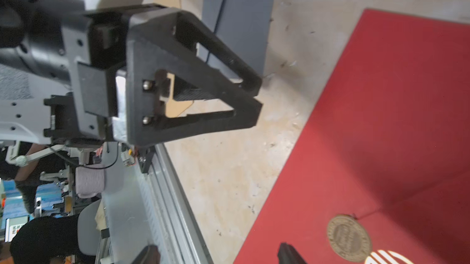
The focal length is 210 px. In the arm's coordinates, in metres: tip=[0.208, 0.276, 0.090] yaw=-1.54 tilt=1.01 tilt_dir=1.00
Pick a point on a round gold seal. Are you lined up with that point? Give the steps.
Round gold seal: pixel (349, 238)
Spot straight below the gripper: (312, 213)
Gap right in the image ≈ 0.022 m
Gap up in the image ≈ -0.009 m
Image right, in the arm's axes = (cos(yaw), sin(yaw)) = (cos(-1.54), sin(-1.54)) = (0.031, -1.000)
Image up, in the arm's axes = (-sin(yaw), cos(yaw)) = (1.000, 0.031)
Move = gap right × image right + gap up × image up = 0.022 × (0.031, -1.000) + (-0.009) × (1.000, 0.031) = (-0.008, -0.022) m
New position = tip + move = (0.208, 0.276) + (-0.008, -0.022) = (0.200, 0.254) m
Distance to move = √((-0.008)² + (-0.022)²) = 0.023 m
Lined up (within 0.02 m)? 0.023 ≥ 0.02, so no
